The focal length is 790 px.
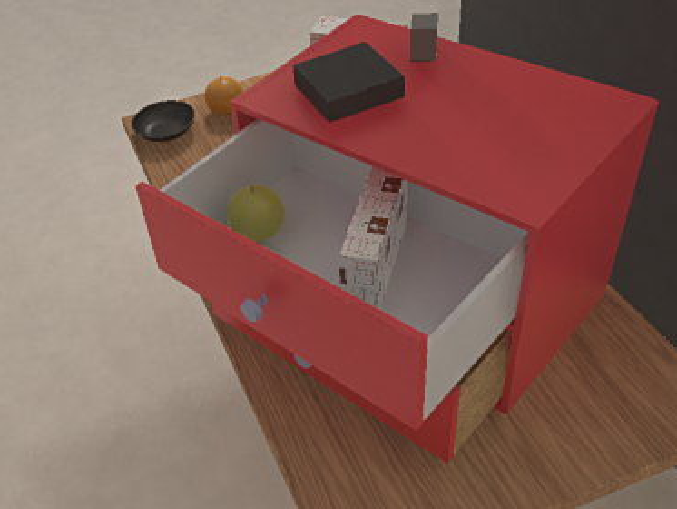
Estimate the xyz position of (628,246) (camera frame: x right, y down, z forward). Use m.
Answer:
(0.539, -0.014, 1.575)

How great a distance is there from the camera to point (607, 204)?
998 millimetres

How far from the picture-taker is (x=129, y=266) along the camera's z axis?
7.086 feet

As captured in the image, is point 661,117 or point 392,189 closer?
point 392,189

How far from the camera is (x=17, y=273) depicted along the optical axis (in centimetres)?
215.8

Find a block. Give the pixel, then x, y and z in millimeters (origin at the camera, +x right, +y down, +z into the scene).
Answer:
(423, 37), at (107, -281, 1052)

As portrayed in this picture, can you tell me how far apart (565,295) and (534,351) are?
8.0cm

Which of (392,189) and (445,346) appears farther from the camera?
(392,189)

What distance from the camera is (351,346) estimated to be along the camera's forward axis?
2.720ft

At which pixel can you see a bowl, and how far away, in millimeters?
[164, 120], 1586 millimeters

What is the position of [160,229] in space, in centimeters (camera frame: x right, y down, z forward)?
(-22.2, -3.1, 96.3)

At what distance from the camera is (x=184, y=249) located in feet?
3.125

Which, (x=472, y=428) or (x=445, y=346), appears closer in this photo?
(x=445, y=346)

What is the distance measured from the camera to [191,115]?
156.2 centimetres

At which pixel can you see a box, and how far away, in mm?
(349, 80), 997 mm

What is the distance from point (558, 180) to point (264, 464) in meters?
1.045

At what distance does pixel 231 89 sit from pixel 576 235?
823mm

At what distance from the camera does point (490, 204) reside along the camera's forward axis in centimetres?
86.3

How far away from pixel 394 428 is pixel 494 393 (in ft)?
0.435

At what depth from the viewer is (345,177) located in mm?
1121
